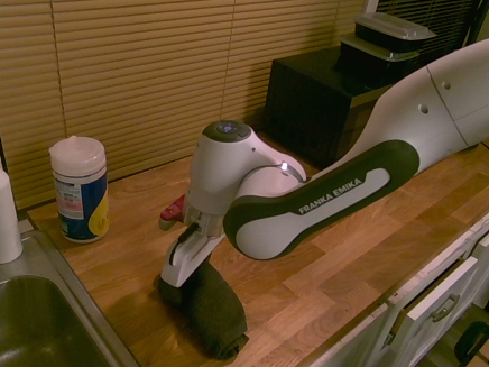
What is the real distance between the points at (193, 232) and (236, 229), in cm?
13.0
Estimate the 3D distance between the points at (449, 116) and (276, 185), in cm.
22.1
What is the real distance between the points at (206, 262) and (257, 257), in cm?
23.8
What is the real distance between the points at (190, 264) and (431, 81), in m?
0.43
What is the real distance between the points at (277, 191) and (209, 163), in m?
0.11
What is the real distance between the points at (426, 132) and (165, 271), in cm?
42.4
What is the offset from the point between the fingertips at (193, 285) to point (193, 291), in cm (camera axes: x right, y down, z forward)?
0.0, 0.5, -2.1
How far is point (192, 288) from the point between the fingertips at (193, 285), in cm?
2.4
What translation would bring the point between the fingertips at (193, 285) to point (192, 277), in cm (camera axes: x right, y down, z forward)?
-0.1, -2.6, -4.9
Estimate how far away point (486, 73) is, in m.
0.47
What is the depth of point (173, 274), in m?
0.70
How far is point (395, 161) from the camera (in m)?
0.50
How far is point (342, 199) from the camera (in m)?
0.54
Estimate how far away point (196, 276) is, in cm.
80.1
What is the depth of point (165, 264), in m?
0.71
